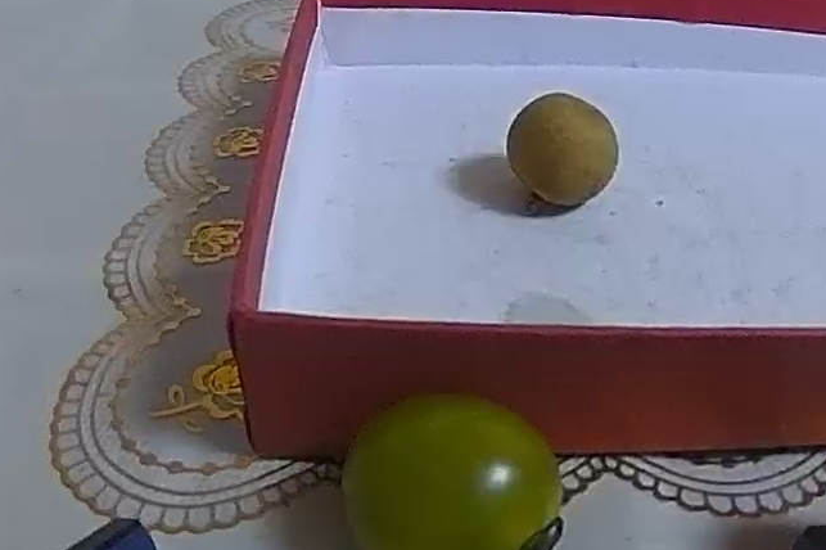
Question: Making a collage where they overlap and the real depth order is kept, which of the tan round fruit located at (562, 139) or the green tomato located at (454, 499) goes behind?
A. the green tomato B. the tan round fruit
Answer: B

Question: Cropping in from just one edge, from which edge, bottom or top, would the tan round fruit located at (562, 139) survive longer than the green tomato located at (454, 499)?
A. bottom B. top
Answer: A

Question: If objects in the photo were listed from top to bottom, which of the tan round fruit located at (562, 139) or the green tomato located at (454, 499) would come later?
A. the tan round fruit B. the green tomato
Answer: B

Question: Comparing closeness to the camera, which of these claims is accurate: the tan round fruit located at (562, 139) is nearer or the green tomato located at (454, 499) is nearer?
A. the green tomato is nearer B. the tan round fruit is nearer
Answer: A

